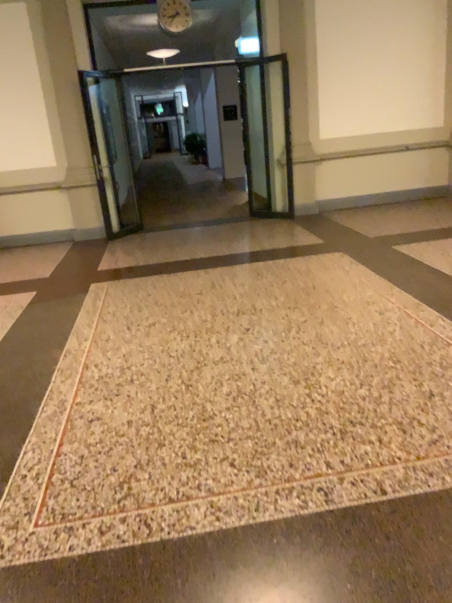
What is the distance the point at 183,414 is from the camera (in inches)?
106

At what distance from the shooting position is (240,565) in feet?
5.67

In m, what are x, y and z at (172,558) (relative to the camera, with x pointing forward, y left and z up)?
(1.78, 0.19, -0.93)

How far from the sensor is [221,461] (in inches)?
89.6

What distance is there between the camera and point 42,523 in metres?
2.01

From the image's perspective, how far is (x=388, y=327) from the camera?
3523mm

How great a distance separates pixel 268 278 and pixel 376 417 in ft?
8.09

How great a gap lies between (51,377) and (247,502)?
5.83 feet

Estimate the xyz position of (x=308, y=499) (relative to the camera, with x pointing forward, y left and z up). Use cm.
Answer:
(200, -33, -81)

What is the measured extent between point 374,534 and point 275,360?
147 centimetres

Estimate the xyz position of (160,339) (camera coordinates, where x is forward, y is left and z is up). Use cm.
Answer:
(368, 47, -32)

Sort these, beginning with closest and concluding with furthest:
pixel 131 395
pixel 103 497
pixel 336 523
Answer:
1. pixel 336 523
2. pixel 103 497
3. pixel 131 395

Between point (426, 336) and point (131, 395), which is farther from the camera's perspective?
point (426, 336)

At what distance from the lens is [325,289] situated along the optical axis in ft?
14.4

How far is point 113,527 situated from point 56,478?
0.46m

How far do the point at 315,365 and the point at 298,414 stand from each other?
57cm

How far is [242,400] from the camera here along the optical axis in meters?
2.76

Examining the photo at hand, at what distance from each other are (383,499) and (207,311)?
2.39 meters

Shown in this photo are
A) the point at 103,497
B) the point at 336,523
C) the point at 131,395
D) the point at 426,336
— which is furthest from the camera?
the point at 426,336

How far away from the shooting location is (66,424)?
8.87 feet

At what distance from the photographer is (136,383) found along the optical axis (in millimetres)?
3062
